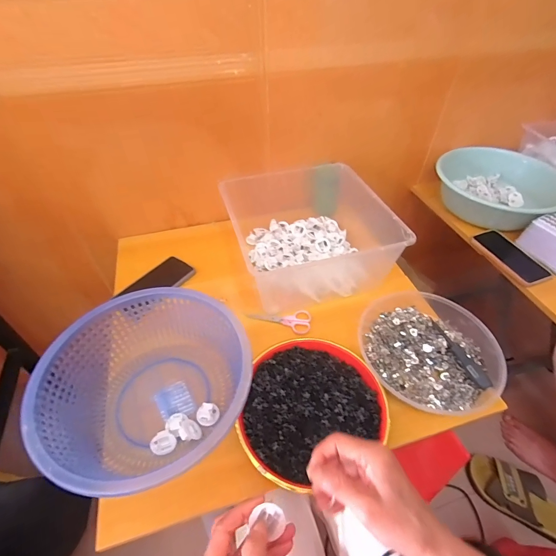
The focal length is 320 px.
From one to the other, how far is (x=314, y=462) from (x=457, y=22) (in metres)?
0.932

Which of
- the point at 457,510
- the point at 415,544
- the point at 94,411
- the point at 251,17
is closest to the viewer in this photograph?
the point at 415,544

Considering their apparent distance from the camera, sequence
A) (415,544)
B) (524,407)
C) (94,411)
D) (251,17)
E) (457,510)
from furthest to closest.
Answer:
(524,407)
(457,510)
(251,17)
(94,411)
(415,544)

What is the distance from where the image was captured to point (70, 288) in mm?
863

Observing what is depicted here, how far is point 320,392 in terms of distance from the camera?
1.590 feet

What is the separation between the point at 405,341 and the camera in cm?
55.4

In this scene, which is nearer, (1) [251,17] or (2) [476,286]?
(1) [251,17]

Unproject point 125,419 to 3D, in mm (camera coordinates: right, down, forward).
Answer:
(-229, 213, 481)

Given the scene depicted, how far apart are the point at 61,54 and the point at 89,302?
23.01 inches

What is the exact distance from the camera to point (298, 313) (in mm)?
607

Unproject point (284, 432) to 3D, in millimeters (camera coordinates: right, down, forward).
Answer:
(9, 214, 442)

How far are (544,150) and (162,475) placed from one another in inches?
44.46

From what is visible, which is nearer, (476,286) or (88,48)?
(88,48)

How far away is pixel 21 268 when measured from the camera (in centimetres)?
80.2

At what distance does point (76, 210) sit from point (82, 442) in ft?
1.742

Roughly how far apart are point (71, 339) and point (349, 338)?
45.4 centimetres

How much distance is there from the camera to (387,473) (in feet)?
0.899

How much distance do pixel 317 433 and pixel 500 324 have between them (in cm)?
90.3

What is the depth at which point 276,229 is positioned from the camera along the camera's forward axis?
2.429 feet

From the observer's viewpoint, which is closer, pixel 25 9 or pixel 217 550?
pixel 217 550

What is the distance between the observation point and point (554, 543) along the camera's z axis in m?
0.727

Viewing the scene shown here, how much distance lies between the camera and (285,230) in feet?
2.495

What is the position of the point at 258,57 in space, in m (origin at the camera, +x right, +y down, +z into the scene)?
(-0.035, -0.402, 0.587)
